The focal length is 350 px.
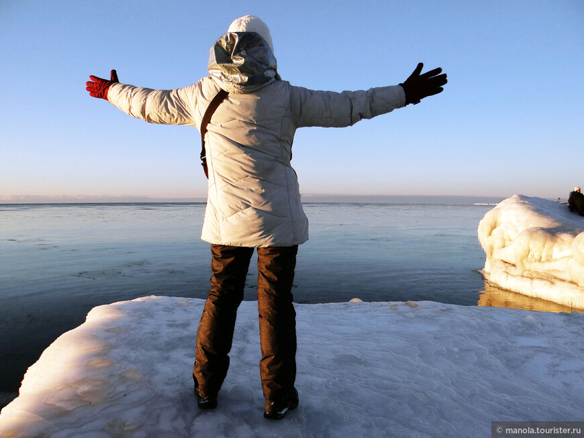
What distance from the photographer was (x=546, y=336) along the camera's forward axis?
12.1ft

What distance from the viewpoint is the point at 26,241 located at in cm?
1355

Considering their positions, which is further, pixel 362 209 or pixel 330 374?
pixel 362 209

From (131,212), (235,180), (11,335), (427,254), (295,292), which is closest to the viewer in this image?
(235,180)

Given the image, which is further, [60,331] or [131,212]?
[131,212]

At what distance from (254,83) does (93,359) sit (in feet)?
7.58

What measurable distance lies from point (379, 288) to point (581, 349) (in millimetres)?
4776

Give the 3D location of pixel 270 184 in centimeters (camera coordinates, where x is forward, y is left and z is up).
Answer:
(212, 13, 21)

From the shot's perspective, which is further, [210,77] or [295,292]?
[295,292]

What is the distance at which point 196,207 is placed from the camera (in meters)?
65.6

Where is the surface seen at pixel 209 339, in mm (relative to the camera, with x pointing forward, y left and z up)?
(2139, 506, -739)

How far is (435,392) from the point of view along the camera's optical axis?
2.48 m

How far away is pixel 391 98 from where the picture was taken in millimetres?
2100

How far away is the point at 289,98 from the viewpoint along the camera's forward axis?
2115 millimetres

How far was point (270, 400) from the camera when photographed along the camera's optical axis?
6.70 feet

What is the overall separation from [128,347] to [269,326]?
1.60 meters

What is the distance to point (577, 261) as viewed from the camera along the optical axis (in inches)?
280

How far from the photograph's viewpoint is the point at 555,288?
7.63m

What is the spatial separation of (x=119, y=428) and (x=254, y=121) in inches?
73.7

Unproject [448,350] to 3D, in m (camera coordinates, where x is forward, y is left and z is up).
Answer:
(3.28, -1.47, -1.24)

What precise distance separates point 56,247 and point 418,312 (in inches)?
491

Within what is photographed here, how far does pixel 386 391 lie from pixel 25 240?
1616 centimetres

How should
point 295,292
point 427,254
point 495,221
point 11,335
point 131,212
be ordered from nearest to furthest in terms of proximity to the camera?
point 11,335 < point 295,292 < point 495,221 < point 427,254 < point 131,212
